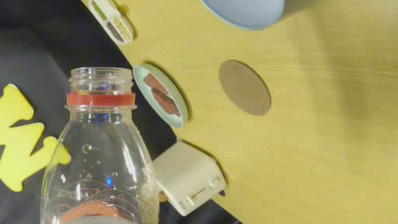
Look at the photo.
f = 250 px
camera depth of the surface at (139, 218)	9.6 centimetres
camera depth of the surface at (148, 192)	10.2 centimetres
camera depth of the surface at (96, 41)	76.4 centimetres
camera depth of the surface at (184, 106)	64.1 centimetres
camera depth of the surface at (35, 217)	71.8 centimetres
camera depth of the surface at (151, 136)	84.0 centimetres
